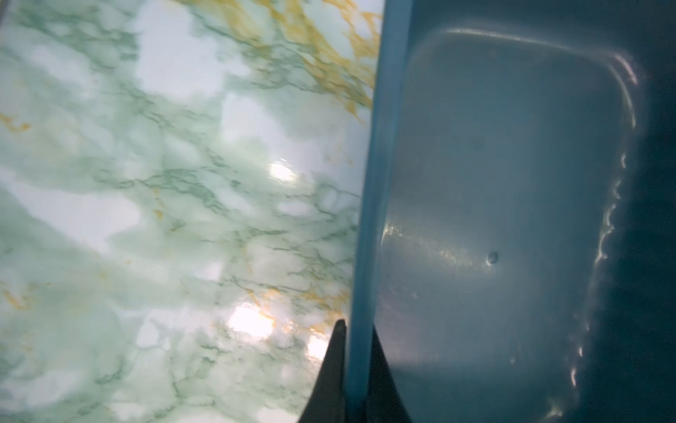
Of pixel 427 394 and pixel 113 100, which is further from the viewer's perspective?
pixel 427 394

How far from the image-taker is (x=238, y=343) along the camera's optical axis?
5.14 inches

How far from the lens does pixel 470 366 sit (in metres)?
0.14

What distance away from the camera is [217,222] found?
12.3cm

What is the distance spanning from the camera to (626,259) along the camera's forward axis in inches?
4.95

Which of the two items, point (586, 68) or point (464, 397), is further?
point (464, 397)

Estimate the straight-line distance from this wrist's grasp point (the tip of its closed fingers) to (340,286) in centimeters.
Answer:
3.9

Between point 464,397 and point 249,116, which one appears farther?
point 464,397

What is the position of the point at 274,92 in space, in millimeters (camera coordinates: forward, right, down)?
(118, -39, -49)

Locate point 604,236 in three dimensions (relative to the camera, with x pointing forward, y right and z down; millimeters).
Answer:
(130, 139, 21)

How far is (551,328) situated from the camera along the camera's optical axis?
0.14 meters

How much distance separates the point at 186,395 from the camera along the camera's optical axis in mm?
131

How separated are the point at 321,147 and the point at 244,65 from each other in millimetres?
52

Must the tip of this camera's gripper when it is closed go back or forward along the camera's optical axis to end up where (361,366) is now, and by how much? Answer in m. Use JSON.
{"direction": "back", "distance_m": 0.030}

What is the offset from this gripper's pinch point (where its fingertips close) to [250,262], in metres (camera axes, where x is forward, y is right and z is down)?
(0.032, -0.054, -0.018)

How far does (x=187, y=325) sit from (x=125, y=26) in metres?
0.14

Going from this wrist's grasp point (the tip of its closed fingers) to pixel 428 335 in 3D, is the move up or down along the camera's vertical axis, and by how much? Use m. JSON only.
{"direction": "down", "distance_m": 0.022}

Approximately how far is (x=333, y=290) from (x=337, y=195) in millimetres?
50

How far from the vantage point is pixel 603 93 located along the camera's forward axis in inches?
4.74

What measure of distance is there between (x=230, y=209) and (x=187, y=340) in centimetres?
7.2

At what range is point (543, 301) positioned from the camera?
134mm

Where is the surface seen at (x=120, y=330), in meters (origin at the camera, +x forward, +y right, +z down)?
(0.124, -0.122, 0.066)

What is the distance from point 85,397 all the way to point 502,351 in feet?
0.75

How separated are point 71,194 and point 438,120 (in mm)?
183

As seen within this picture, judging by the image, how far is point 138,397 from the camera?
0.421ft
